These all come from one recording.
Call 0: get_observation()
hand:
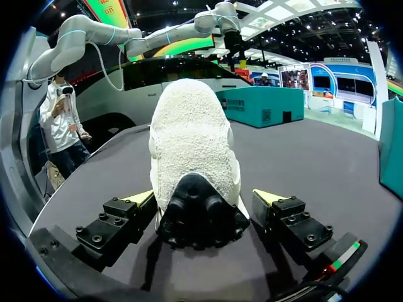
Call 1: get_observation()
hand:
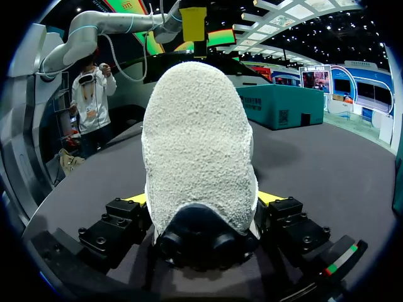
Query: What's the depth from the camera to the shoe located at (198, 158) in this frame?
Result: 0.063 meters
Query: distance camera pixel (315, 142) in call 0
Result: 0.244 meters
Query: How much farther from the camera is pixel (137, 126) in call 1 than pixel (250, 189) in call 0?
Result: 0.559 meters
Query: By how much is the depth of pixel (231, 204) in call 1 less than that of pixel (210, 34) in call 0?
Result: 0.451 meters
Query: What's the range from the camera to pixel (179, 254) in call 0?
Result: 0.084 meters
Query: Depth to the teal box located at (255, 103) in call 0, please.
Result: 0.404 meters
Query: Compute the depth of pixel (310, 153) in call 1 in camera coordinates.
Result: 0.208 meters
